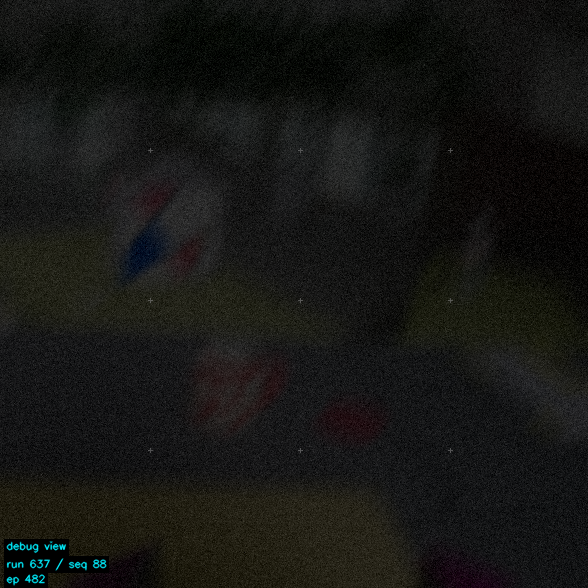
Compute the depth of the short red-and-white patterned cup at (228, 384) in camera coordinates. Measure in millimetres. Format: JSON {"result_mm": 649}
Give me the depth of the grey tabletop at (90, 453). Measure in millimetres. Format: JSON {"result_mm": 586}
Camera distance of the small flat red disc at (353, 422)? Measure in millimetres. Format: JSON {"result_mm": 735}
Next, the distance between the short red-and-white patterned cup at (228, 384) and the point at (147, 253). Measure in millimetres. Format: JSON {"result_mm": 564}
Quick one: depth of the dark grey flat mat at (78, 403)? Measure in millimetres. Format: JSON {"result_mm": 685}
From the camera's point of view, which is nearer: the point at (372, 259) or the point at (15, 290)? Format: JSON {"result": "point at (15, 290)"}
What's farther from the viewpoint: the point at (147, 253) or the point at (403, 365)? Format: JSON {"result": "point at (147, 253)"}
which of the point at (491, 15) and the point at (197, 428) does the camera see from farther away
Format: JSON {"result": "point at (491, 15)"}
